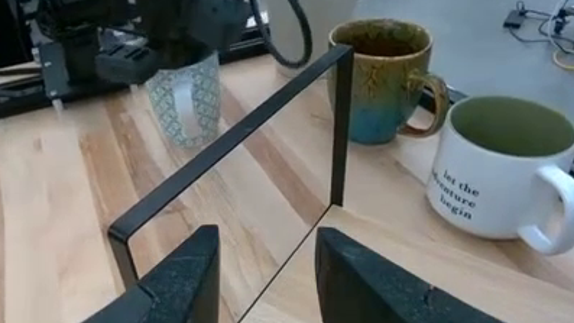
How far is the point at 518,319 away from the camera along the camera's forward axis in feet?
0.972

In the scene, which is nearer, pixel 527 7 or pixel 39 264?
pixel 39 264

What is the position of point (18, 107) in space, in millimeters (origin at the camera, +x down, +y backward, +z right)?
(-73, -592, -364)

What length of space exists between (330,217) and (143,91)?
38.6 cm

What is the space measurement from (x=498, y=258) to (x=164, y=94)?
0.337 metres

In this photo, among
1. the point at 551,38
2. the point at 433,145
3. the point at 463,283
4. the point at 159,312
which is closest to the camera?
the point at 159,312

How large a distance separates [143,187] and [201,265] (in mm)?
412

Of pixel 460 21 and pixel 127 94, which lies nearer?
pixel 127 94

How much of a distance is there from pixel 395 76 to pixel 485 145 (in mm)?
100

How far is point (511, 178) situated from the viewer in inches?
14.54

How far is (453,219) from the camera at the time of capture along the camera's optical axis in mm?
413

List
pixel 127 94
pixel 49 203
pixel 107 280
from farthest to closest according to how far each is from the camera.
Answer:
pixel 127 94 → pixel 49 203 → pixel 107 280

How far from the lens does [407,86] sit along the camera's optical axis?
46.7 cm

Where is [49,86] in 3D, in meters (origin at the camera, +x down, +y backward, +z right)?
(-0.103, -0.603, -0.324)

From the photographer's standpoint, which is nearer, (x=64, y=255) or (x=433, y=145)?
(x=64, y=255)

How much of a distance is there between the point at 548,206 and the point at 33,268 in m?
0.414

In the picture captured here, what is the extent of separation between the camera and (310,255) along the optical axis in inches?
13.16

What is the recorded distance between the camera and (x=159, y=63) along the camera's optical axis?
1.397 feet

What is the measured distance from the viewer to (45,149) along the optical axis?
0.527 metres

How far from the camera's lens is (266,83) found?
657 mm

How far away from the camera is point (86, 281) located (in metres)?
0.370

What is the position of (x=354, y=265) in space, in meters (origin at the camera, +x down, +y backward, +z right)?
(0.018, -0.083, 0.011)

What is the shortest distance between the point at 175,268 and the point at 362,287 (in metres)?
0.031
